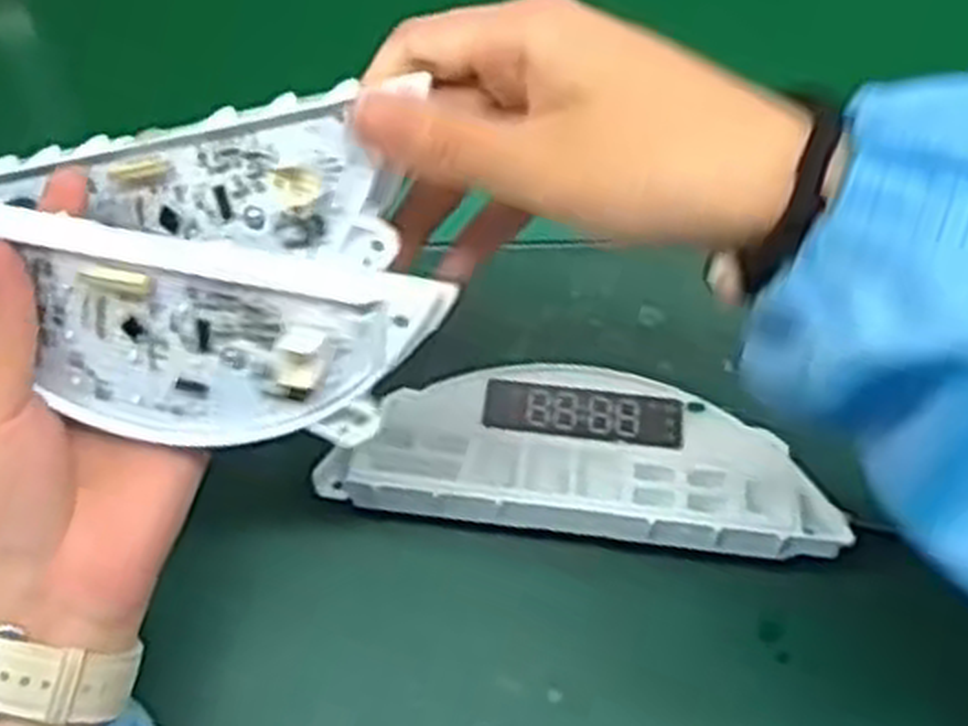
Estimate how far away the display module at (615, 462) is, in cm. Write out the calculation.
Edge pixels: (314, 468), (853, 536)
True span ≈ 20.4 cm
Apparent span = √((853 − 314)² + (536 − 468)²) = 543 px
Focal length ≈ 1190 px
Depth = focal length × true span ÷ apparent span = 1190 × 20.4 ÷ 543 = 44.7 cm
